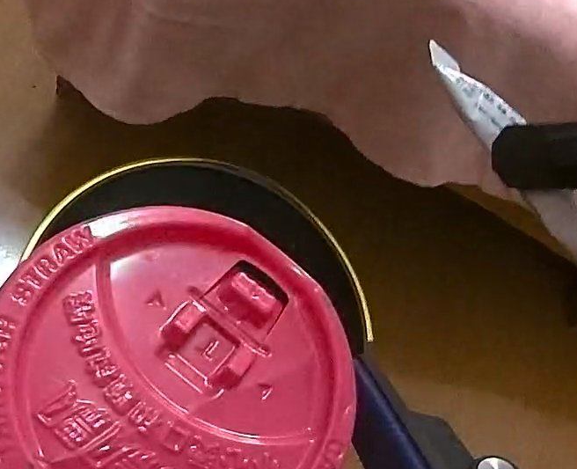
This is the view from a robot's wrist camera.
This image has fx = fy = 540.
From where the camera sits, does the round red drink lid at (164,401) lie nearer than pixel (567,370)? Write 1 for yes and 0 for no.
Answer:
1
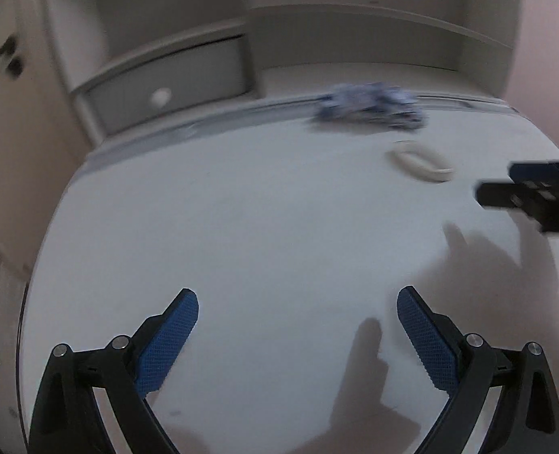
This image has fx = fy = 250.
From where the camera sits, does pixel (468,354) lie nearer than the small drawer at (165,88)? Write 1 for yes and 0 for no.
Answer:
1
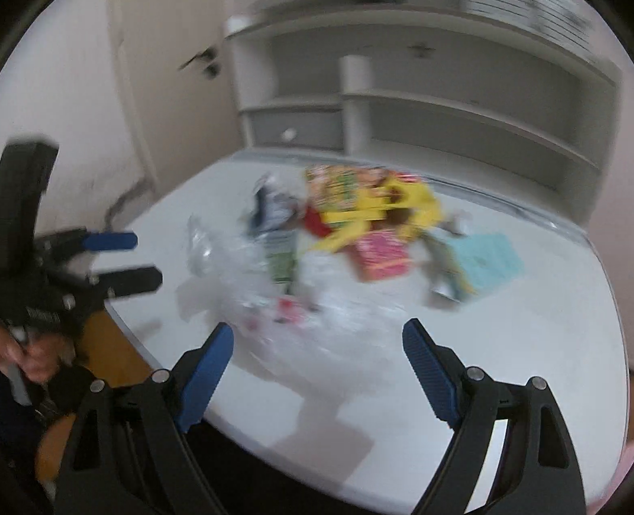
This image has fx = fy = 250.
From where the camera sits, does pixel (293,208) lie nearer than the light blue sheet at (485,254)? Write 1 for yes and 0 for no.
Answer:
0
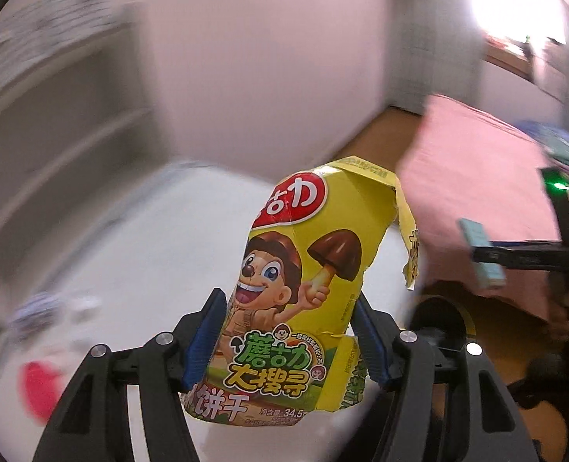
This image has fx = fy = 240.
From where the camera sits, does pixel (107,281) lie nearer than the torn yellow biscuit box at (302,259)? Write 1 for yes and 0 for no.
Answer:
0
